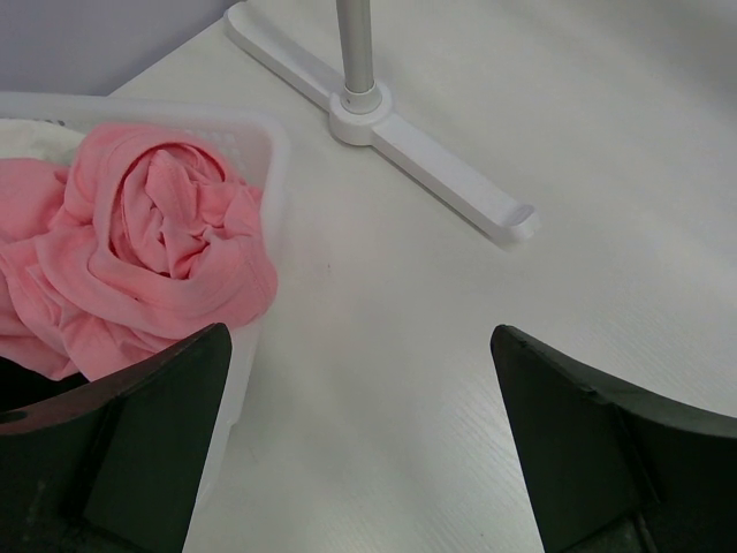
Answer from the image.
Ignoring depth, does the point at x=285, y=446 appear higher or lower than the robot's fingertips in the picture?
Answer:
In the picture, the point at x=285, y=446 appears lower than the robot's fingertips.
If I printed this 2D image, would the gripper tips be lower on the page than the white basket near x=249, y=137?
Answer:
Yes.
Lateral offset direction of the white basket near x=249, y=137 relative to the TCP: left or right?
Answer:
My answer: left.
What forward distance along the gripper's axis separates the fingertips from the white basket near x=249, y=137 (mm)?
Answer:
192 millimetres ahead.
